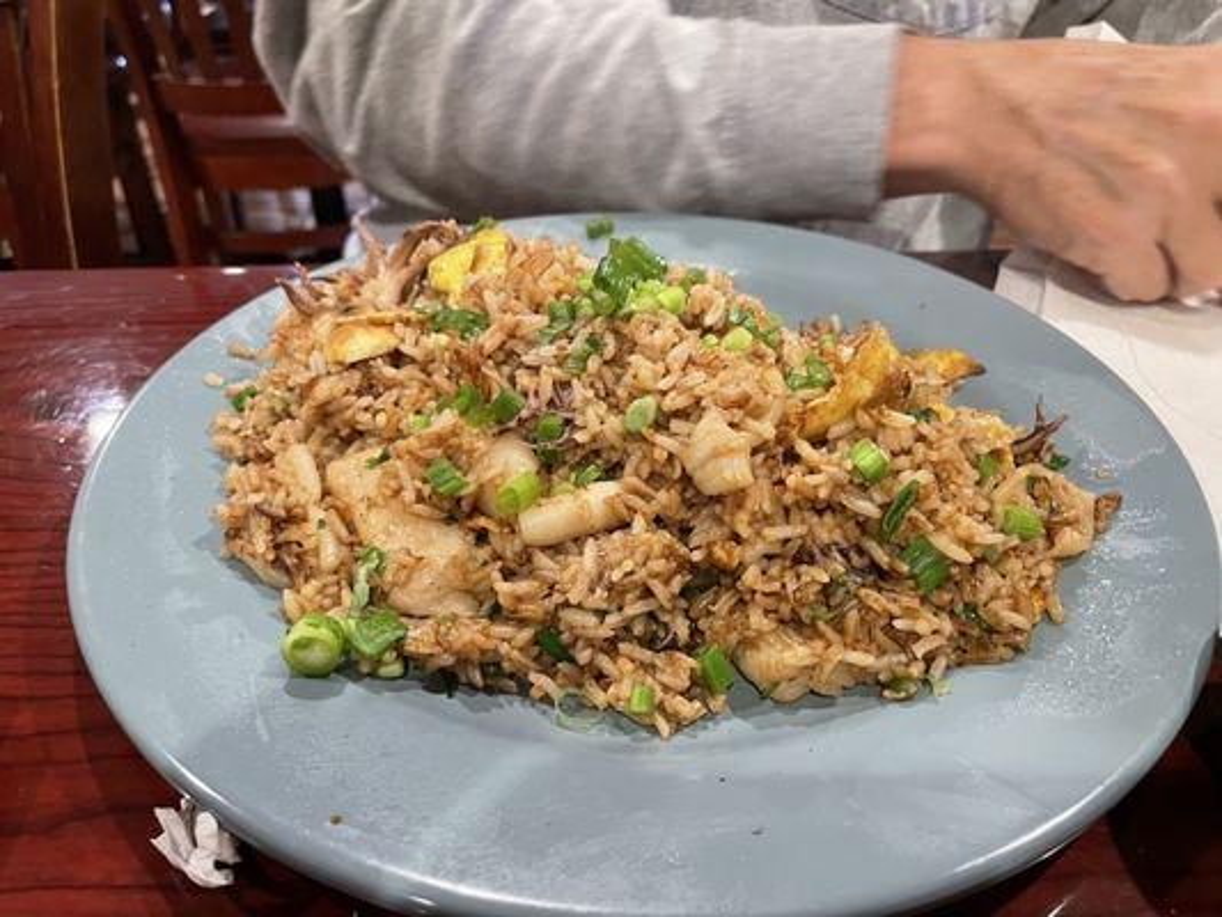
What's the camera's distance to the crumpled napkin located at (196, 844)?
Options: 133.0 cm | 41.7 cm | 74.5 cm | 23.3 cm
41.7 cm
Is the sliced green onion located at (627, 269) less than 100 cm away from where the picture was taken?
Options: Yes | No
Yes
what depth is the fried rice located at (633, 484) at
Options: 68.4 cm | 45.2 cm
45.2 cm
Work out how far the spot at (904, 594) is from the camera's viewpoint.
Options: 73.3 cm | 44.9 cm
44.9 cm
